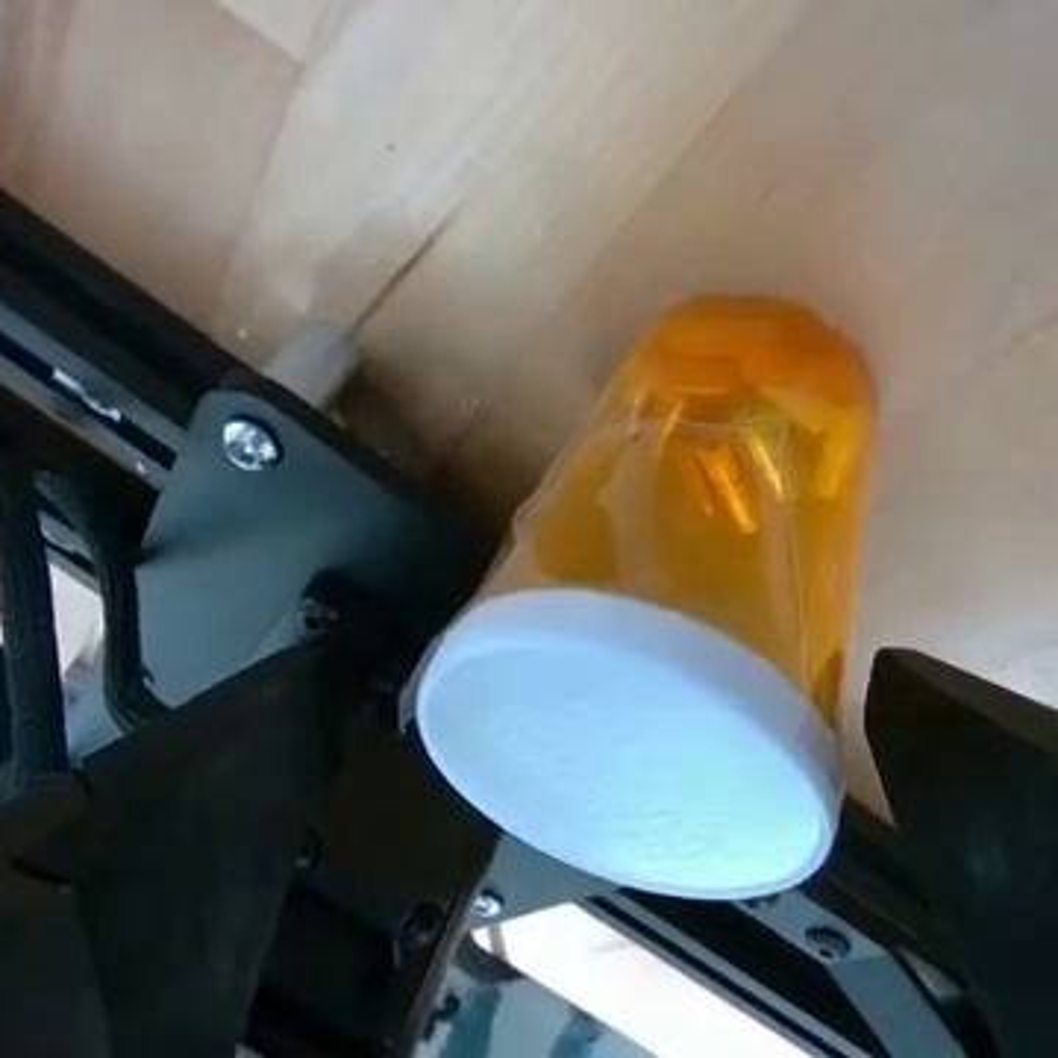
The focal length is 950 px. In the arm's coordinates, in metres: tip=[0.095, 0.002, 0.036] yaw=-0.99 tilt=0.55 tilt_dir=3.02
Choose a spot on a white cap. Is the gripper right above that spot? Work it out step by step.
White cap: at (686, 630)
Where the gripper would land: (702, 432)
Offset right in the image ≈ 0.010 m
Offset up in the image ≈ 0.024 m, after correcting for the viewing angle (in raw pixels, the point is below the landing spot)
Image right, in the arm's axes = (cos(yaw), sin(yaw)) = (cos(-0.99), sin(-0.99)) = (0.549, -0.836)
Image up, in the arm's axes = (-sin(yaw), cos(yaw)) = (0.836, 0.549)
Move = offset right · image right + offset up · image up = 0.010 · (0.549, -0.836) + 0.024 · (0.836, 0.549) = (0.026, 0.005) m
Goal = tip + move = (0.095, 0.002) + (0.026, 0.005) = (0.121, 0.007) m
Length of the move = √(0.026² + 0.005²) = 0.026 m
Lined up (within 0.02 m)? 0.026 ≥ 0.02, so no
